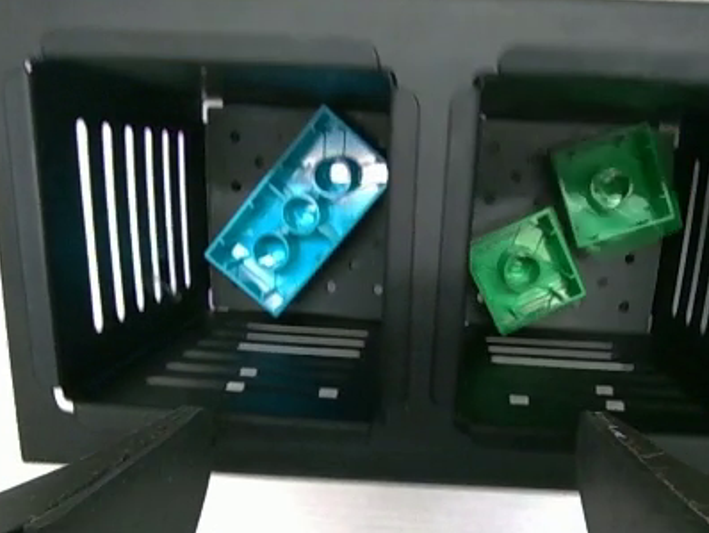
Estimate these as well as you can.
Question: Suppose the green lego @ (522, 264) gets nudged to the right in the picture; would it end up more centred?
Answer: No.

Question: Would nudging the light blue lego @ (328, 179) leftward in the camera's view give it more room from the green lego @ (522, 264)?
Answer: Yes.

